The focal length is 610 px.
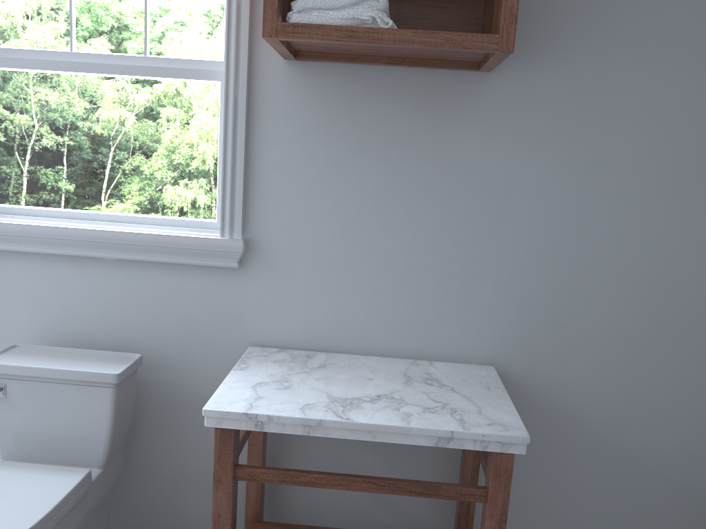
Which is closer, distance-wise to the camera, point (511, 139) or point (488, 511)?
point (488, 511)

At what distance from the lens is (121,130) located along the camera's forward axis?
529 inches

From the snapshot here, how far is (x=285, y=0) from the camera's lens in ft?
5.46

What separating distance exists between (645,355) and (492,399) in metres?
0.64

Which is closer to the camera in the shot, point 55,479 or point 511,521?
point 55,479

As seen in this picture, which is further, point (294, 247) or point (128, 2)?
point (128, 2)

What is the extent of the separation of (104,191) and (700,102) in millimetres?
13256

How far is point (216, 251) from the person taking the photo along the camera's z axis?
2.00 metres

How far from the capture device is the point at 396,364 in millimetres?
1991

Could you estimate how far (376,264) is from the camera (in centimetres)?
202

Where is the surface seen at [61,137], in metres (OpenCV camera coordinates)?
(-6.25, -2.72, 13.10)

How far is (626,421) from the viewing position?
206cm

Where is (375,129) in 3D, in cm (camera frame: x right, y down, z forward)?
(7, -43, 195)

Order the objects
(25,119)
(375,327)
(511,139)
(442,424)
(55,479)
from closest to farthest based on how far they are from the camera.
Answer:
(442,424) < (55,479) < (511,139) < (375,327) < (25,119)

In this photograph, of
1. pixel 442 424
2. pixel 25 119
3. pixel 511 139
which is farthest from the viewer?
pixel 25 119

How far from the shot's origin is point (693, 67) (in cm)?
187

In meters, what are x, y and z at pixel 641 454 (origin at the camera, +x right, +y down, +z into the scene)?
(0.98, 0.65, 2.08)

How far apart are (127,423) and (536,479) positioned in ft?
4.59

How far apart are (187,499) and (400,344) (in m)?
0.96

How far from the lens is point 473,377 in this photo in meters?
1.92

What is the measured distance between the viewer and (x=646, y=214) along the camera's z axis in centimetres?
195

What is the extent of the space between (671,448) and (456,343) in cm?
82

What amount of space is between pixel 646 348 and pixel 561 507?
629 mm
